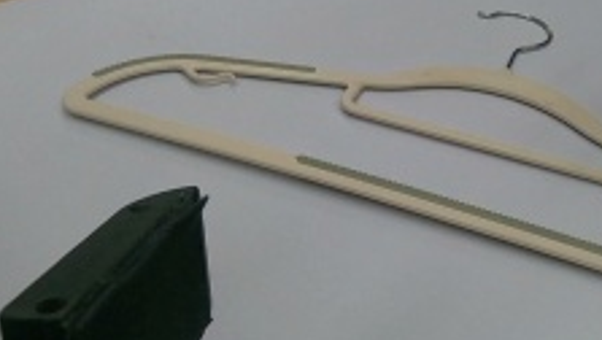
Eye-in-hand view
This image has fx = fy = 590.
(1) what depth is point (417, 184) at
I need it in centimetres.
Solution: 27.0cm
(2) Judging from the image, how far is point (417, 184) from point (408, 298)? I need it in centimetres.
Solution: 6.3cm
(3) Determine whether point (109, 284) is positioned at a distance of less than 5cm from the camera.
Solution: No
(4) So how far away from us is point (303, 168) in this picture? I need it in centimetres.
Solution: 28.1cm
(5) Point (408, 298) is how far from the camera? I need it in centimetres.
Solution: 22.5cm
(6) what's the real distance point (368, 287) to point (303, 168)
I need it in centimetres.
Solution: 7.4cm
